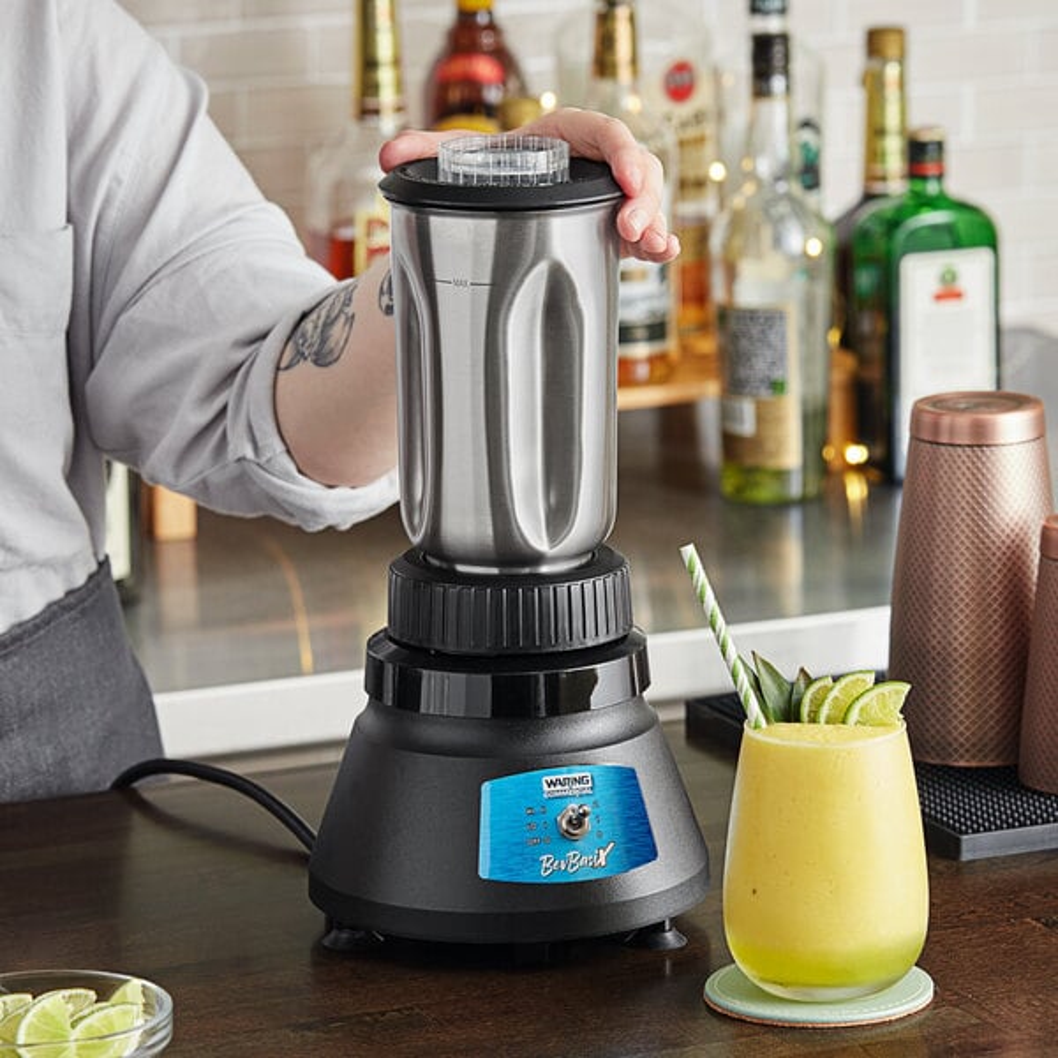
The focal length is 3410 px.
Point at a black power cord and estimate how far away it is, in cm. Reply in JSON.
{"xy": [221, 782], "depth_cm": 173.3}
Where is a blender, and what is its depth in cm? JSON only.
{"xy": [506, 588], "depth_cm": 149.7}
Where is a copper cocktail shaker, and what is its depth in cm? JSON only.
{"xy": [967, 572], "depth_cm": 171.1}
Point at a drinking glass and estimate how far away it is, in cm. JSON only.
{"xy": [826, 861], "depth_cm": 143.0}
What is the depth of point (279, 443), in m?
1.88
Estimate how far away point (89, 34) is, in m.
1.95
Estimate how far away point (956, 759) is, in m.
1.73
